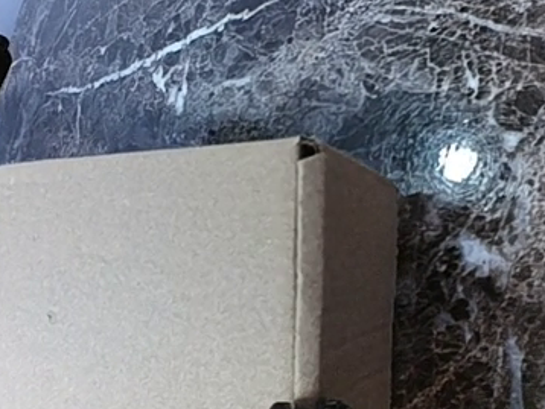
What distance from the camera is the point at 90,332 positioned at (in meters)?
0.128

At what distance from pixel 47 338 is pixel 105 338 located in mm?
27

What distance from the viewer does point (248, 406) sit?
0.334 ft

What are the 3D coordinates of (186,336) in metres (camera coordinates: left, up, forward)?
(0.019, -0.029, 0.111)

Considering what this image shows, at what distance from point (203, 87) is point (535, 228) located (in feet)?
0.523

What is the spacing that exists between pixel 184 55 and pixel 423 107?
0.464 ft

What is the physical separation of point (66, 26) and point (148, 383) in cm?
38.2

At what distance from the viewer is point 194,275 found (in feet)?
0.365

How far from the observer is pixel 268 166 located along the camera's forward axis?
104 millimetres

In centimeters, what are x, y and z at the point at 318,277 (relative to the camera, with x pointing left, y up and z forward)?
(-0.9, -1.4, 9.7)

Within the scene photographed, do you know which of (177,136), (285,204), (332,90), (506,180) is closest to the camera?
(285,204)

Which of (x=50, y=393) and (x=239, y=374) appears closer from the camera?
(x=239, y=374)

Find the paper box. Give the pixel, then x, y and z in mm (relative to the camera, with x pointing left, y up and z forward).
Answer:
(124,310), at (36, -26, 122)

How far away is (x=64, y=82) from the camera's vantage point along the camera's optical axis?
0.376 meters

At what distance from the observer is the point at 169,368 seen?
0.113 meters

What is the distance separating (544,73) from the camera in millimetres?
118

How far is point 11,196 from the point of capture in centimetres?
15.5

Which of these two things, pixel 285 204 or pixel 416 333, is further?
pixel 416 333
